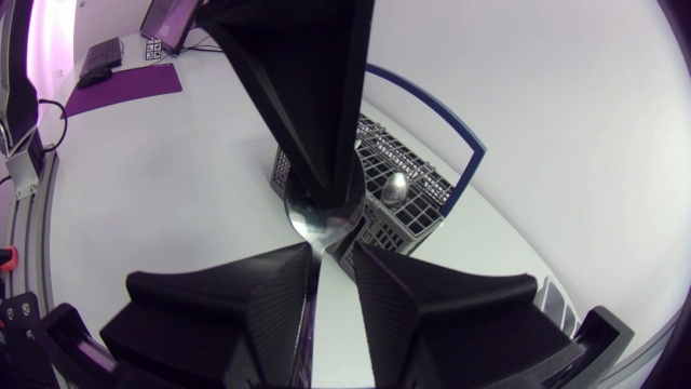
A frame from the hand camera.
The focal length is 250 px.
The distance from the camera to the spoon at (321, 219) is 9.8 cm.
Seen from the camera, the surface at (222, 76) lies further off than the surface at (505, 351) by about 59.3 cm.
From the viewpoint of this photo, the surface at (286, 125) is 7.5 cm away.
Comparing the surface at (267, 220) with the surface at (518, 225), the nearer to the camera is the surface at (267, 220).
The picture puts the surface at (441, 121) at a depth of 66.0 cm.
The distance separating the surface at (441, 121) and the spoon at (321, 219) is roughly 67.2 cm.
